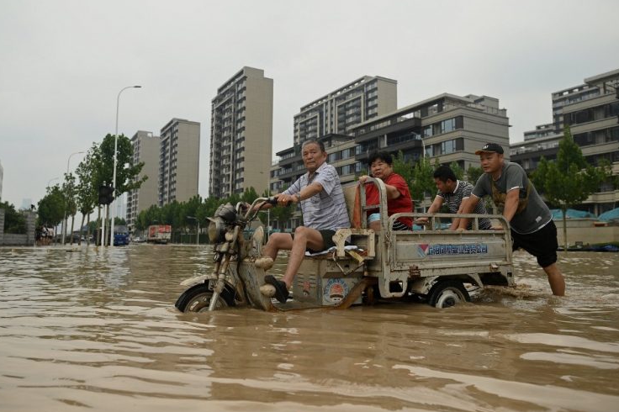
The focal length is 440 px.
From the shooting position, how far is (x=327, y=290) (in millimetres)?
4363

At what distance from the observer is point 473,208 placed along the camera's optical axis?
5.57 meters

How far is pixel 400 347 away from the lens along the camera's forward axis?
2824mm

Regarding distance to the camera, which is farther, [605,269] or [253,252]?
[605,269]

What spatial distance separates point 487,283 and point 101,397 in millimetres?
4546

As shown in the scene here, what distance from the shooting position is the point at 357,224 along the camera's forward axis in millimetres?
4736

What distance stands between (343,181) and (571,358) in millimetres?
63197

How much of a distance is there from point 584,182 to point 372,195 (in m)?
30.8

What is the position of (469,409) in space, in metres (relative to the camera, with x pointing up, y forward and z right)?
(-0.80, 1.76, 0.63)

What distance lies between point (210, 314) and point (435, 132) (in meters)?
52.1

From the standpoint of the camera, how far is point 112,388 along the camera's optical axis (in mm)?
1920

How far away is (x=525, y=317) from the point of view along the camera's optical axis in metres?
4.09

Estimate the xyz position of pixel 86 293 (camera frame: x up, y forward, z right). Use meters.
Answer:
(-1.10, 5.49, -2.80)

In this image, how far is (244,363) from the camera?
2.36 meters

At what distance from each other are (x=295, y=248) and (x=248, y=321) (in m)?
0.90

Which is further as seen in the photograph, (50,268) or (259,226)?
(50,268)

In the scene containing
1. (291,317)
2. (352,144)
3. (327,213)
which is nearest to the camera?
(291,317)

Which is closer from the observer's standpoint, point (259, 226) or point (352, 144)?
point (259, 226)

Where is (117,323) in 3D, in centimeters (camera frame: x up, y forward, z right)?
(-95, 355, -156)

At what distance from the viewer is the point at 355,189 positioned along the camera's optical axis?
481cm

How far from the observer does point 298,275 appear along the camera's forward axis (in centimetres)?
475

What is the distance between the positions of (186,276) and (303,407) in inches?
284

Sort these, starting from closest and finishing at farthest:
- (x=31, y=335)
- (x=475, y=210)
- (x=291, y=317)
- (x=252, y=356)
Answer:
1. (x=252, y=356)
2. (x=31, y=335)
3. (x=291, y=317)
4. (x=475, y=210)
